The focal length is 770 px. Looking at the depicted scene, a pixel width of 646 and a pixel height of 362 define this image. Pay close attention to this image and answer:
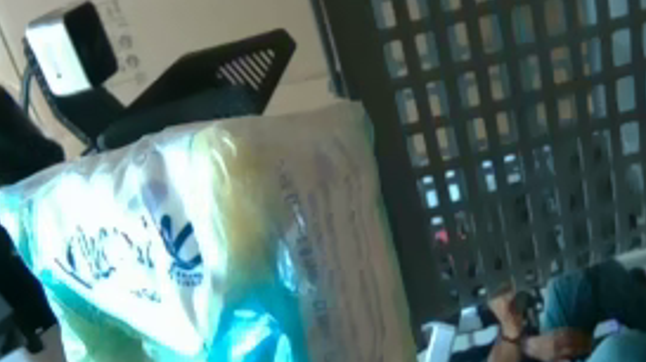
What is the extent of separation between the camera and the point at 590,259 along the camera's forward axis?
0.63 m

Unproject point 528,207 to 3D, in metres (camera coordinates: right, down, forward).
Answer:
(0.164, 0.021, 0.604)

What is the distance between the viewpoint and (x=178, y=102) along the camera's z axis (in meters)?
0.44

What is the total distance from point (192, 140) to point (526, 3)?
1.591ft

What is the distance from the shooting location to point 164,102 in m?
0.45

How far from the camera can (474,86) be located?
55.7cm

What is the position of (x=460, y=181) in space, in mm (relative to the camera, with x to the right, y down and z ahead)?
(107, 1, 590)

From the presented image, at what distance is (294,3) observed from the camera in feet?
3.34

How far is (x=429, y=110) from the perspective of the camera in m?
0.56

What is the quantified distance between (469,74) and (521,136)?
0.216ft

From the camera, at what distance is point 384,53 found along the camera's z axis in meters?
0.54

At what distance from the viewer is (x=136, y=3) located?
1.03m

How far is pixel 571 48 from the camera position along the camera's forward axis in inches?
21.61

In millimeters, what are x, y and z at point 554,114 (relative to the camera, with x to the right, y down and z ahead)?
(174, -49, 572)

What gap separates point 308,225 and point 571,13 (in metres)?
0.50
